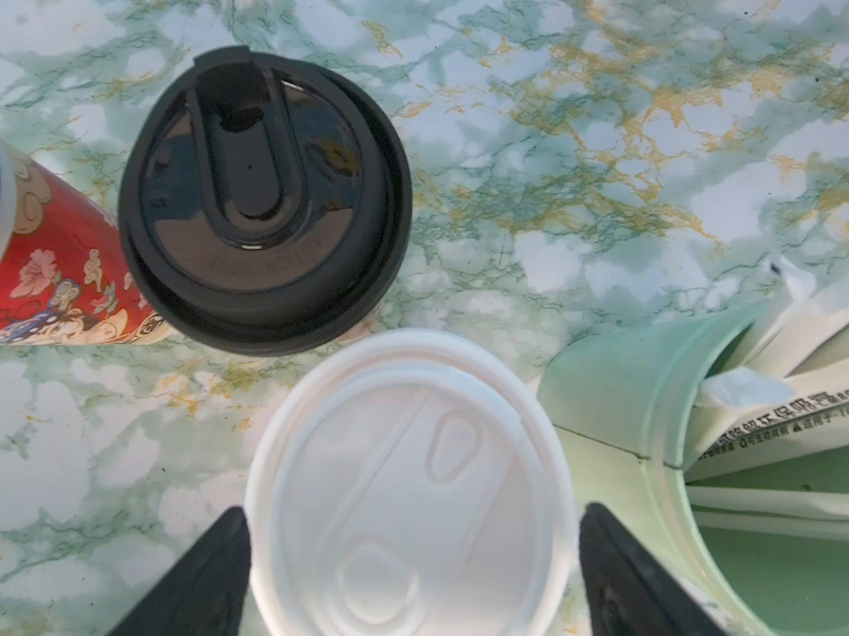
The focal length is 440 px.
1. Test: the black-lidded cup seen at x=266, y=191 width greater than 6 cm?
Yes
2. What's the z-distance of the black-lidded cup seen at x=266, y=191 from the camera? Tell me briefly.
Along the camera's viewing axis, the black-lidded cup seen at x=266, y=191 is 12.1 cm out.
